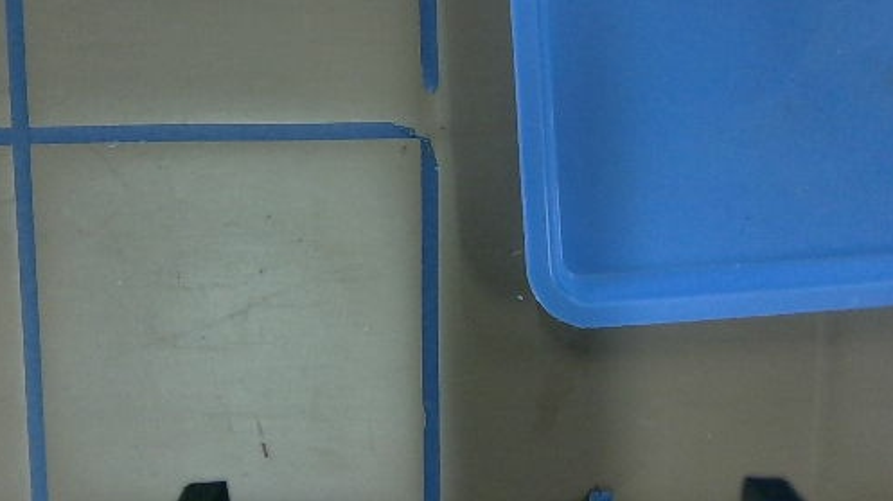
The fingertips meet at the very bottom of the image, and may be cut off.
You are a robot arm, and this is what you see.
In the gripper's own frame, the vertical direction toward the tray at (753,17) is up.
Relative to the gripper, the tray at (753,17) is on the right.
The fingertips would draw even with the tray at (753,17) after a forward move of 342 millimeters.
